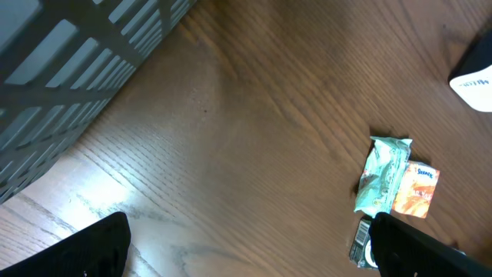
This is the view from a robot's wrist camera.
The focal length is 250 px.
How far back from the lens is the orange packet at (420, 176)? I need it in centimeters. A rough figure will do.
35 cm

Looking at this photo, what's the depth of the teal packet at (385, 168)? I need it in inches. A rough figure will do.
13 in

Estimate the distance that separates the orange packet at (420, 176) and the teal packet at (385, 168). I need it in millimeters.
64 mm

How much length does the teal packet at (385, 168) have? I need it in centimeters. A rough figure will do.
11 cm

